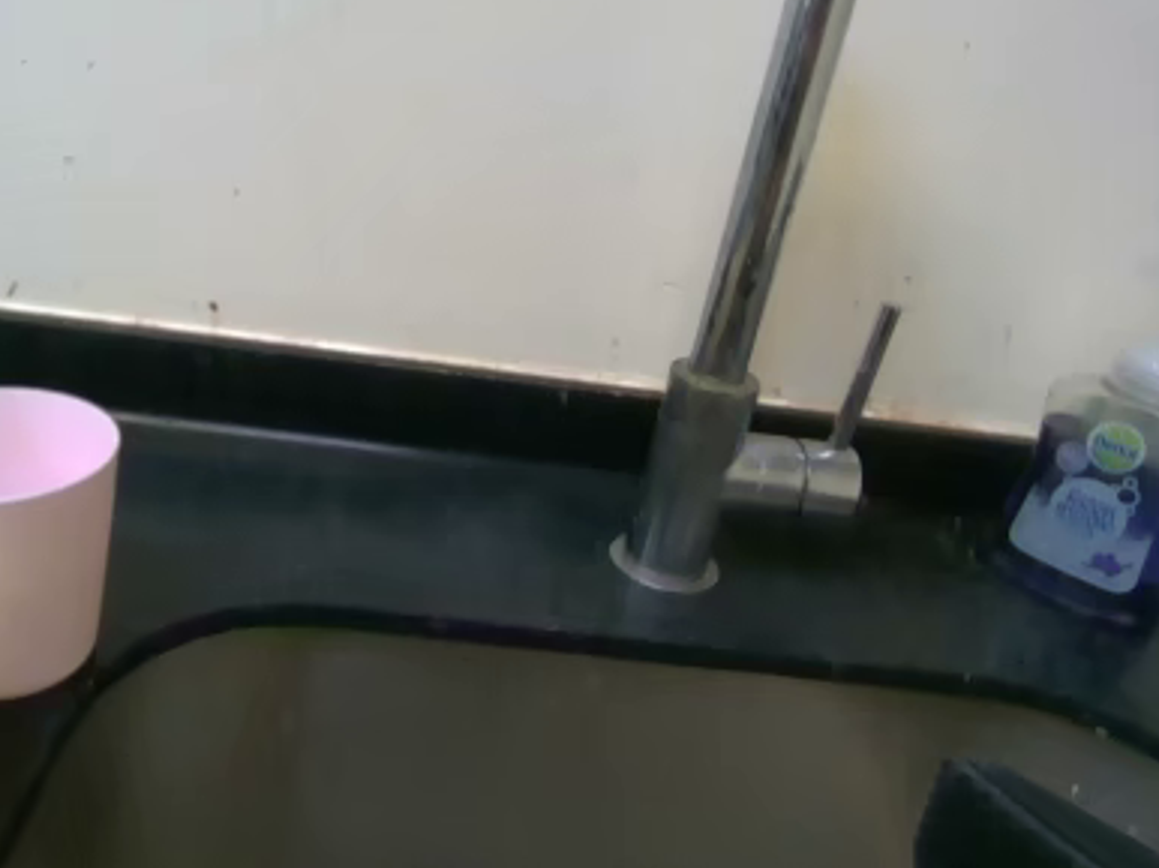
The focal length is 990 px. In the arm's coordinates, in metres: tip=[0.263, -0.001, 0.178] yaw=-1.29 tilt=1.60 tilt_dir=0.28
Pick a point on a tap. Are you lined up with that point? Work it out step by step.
Tap: at (719, 464)
Going straight down, the gripper lands: below the picture
Error right in the picture: about 0.120 m
Error up in the picture: about 0.291 m
Picture right, in the arm's axes = (cos(yaw), sin(yaw)) = (cos(-1.29), sin(-1.29)) = (0.277, -0.961)
Picture up, in the arm's axes = (-sin(yaw), cos(yaw)) = (0.961, 0.277)
Move = error right * picture right + error up * picture up = 0.120 * (0.277, -0.961) + 0.291 * (0.961, 0.277) = (0.313, -0.035) m
Goal = tip + move = (0.263, -0.001) + (0.313, -0.035) = (0.576, -0.036) m
Distance to move = sqrt(0.313^2 + (-0.035)^2) = 0.315 m
Lined up (within 0.02 m)? 0.315 >= 0.02, so no
